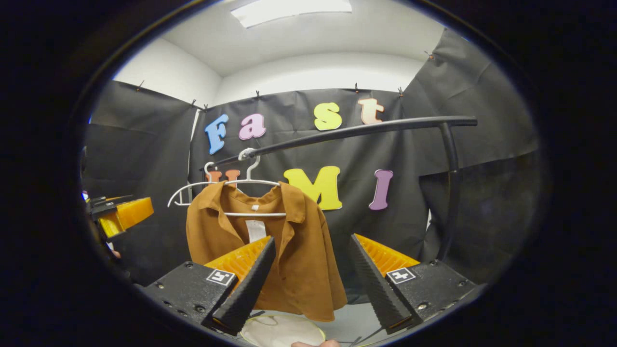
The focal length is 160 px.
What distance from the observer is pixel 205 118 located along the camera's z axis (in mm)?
1004

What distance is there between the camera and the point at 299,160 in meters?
0.98

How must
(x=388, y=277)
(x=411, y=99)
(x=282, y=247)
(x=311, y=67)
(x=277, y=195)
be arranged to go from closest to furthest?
(x=388, y=277) → (x=282, y=247) → (x=277, y=195) → (x=411, y=99) → (x=311, y=67)

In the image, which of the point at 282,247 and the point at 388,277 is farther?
the point at 282,247

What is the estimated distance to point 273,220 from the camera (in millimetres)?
385

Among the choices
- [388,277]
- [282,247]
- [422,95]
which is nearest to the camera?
[388,277]

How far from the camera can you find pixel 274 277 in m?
0.37

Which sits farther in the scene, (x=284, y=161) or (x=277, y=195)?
(x=284, y=161)

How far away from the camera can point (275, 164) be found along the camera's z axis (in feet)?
3.22

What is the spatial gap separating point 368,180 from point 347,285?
3.229ft

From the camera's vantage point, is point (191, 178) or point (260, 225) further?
point (191, 178)

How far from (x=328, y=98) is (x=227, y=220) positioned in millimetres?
1161

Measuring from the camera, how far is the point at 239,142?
1002mm

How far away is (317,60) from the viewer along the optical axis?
142.2cm

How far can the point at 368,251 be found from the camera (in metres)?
0.11

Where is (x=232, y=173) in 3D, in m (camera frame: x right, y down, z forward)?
(-0.546, -0.030, 0.990)

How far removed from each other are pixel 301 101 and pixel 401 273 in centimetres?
123.6

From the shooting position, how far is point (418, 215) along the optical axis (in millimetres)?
879

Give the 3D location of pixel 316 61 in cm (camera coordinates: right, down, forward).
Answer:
(8.3, -163.1, 141.7)

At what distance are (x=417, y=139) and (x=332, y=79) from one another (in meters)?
1.13

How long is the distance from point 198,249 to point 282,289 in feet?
0.96

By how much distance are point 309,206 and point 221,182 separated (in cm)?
24.5

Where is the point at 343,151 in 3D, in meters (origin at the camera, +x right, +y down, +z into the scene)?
(0.226, -0.195, 0.992)
